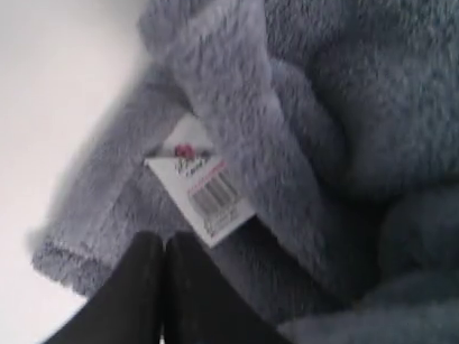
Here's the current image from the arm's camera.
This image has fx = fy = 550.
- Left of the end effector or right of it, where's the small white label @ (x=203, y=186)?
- right
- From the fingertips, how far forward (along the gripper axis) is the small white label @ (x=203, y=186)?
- 3.3 in
